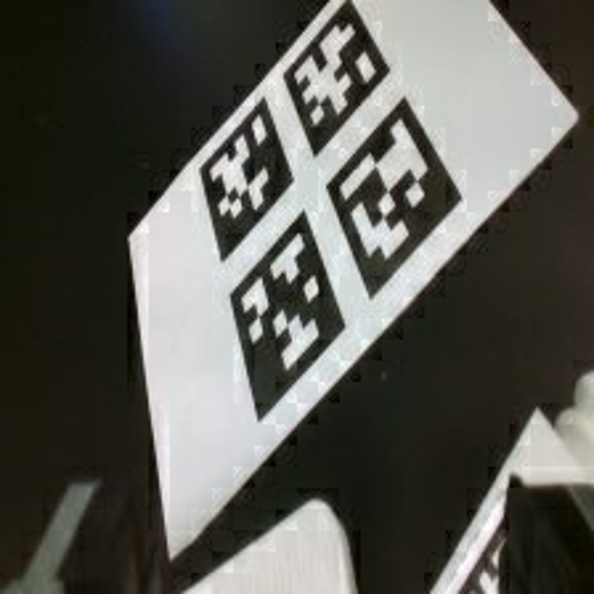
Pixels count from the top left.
The distance between the lens and the marker board at column 319, row 226 is 21cm.
The distance from the camera to the spot at pixel column 290, row 547 is 15cm.
Judging by eye, the spot at pixel column 287, row 308 is 20cm from the camera.
